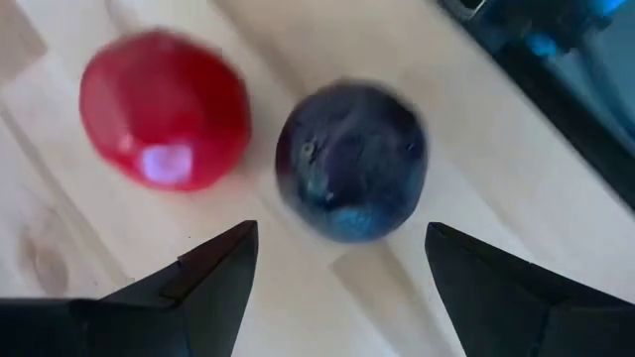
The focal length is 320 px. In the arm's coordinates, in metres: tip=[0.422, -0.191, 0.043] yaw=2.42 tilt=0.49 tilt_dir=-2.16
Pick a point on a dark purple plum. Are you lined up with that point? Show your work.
Dark purple plum: at (349, 158)
Spot straight below the gripper: (349, 236)
Offset right in the image ≈ 0.000 m
Offset up in the image ≈ 0.027 m
Image right, in the arm's axes = (cos(yaw), sin(yaw)) = (cos(2.42), sin(2.42)) = (-0.751, 0.661)
Image up, in the arm's axes = (-sin(yaw), cos(yaw)) = (-0.661, -0.751)
Move = offset right * image right + offset up * image up = 0.000 * (-0.751, 0.661) + 0.027 * (-0.661, -0.751) = (-0.018, -0.020) m
Target = tip + move = (0.422, -0.191) + (-0.018, -0.020) = (0.404, -0.211) m
Distance to move = sqrt((-0.018)^2 + (-0.020)^2) = 0.027 m
Lined up (within 0.02 m)? 0.027 >= 0.02, so no
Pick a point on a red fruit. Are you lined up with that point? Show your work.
Red fruit: at (163, 109)
Spot straight below the gripper: (349, 236)
Offset right in the image ≈ -0.066 m
Offset up in the image ≈ 0.045 m
Image right, in the arm's axes = (cos(yaw), sin(yaw)) = (cos(2.42), sin(2.42)) = (-0.751, 0.661)
Image up, in the arm's axes = (-sin(yaw), cos(yaw)) = (-0.661, -0.751)
Move = offset right * image right + offset up * image up = -0.066 * (-0.751, 0.661) + 0.045 * (-0.661, -0.751) = (0.020, -0.077) m
Target = tip + move = (0.422, -0.191) + (0.020, -0.077) = (0.442, -0.268) m
Distance to move = sqrt(0.020^2 + (-0.077)^2) = 0.080 m
Lined up (within 0.02 m)? 0.080 >= 0.02, so no
